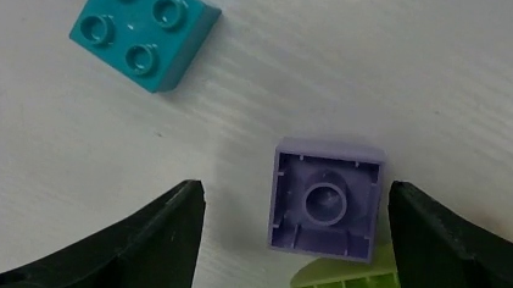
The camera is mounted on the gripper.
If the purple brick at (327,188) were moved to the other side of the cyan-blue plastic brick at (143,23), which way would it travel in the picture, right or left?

left

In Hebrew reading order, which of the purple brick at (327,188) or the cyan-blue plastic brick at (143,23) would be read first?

the purple brick

